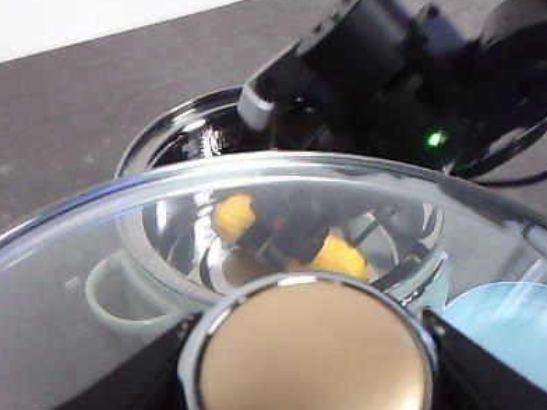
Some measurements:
> From where this photo was taken, how far away is the spot at [437, 380] (mm)? Roughly is fine.
Around 101 mm.
> Which lies at the greater depth: the spot at [168, 6] or the spot at [78, 407]?
The spot at [168, 6].
> please estimate depth for the spot at [69, 95]
Give it in mm. Roughly is fine.
Around 768 mm.
> Tell me the distance from the viewpoint to the spot at [85, 56]. Give it in mm. Roughly is fine.
Around 827 mm.
